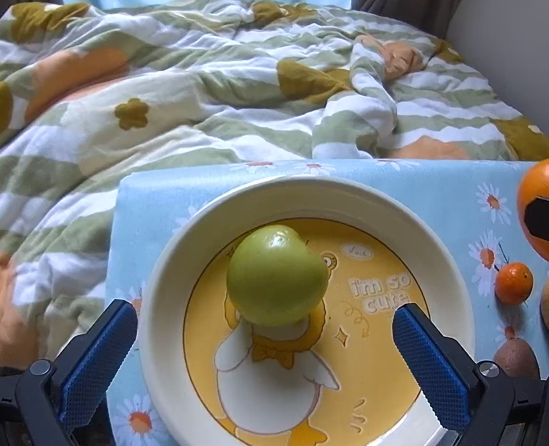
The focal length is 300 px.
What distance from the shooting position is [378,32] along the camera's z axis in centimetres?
87.0

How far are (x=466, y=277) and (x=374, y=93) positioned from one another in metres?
0.43

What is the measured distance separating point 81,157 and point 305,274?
1.567ft

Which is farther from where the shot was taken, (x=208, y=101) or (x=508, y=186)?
(x=208, y=101)

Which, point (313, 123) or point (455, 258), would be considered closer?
point (455, 258)

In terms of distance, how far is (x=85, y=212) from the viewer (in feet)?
1.30

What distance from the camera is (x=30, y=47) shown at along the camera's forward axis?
500 millimetres

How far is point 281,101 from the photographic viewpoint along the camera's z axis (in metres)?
0.58

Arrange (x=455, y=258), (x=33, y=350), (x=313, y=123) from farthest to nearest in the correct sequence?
(x=313, y=123), (x=33, y=350), (x=455, y=258)

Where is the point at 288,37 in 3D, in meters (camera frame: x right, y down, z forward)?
(0.043, -0.534, 0.764)

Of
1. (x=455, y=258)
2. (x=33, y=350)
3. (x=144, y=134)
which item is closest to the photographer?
(x=455, y=258)

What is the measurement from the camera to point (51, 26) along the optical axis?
19.39 inches

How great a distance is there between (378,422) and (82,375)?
0.16 meters

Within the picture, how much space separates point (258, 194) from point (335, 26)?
85.6 cm

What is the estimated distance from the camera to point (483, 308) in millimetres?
201

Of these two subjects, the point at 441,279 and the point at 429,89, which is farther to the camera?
the point at 429,89

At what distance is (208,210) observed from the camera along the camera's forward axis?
181 millimetres

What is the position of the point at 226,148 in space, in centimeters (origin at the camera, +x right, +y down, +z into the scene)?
(-7.5, -11.7, 46.4)

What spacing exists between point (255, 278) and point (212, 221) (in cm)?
5.4

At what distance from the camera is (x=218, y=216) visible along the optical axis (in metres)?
0.19

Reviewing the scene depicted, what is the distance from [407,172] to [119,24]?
2.175 ft

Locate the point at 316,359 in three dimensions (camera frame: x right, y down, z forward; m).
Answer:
(0.026, 0.082, 0.170)

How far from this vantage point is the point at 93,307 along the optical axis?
0.33 metres
